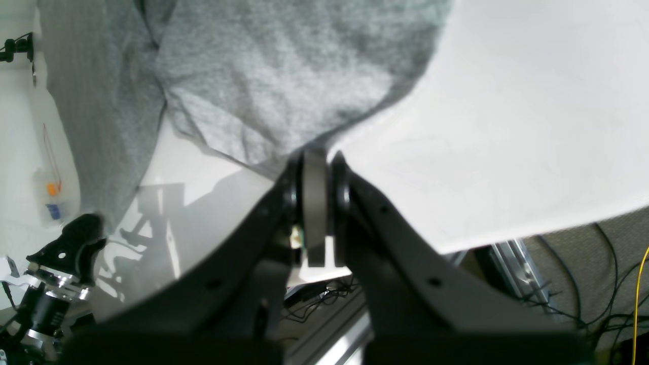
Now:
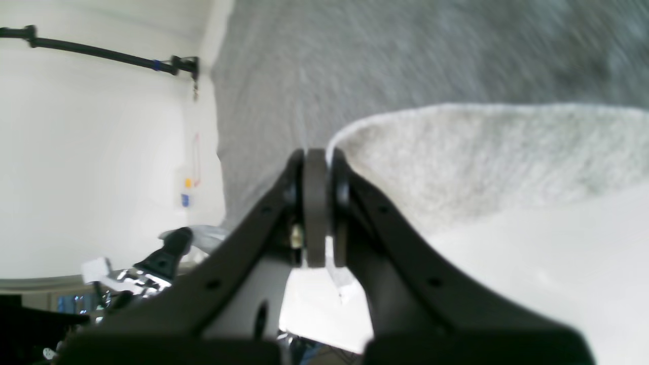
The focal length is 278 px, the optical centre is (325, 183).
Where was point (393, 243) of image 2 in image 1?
on the gripper
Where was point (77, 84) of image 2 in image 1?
out of view
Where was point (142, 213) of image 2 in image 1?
[3, 244]
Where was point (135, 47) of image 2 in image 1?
out of view
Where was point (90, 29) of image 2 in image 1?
out of view
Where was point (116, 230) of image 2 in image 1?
out of view
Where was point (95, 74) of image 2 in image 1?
out of view
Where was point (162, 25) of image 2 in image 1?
out of view
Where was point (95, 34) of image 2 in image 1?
out of view
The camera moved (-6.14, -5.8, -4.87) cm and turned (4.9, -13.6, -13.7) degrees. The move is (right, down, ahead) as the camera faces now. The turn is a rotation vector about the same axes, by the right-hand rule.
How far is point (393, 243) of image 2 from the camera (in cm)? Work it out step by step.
Same point in image 1: it moves with the camera, so can't triangulate
Depth ≈ 7.0 cm
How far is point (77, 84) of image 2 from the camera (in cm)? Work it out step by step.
Same point in image 1: out of view, so can't triangulate
Depth ≈ 88.8 cm
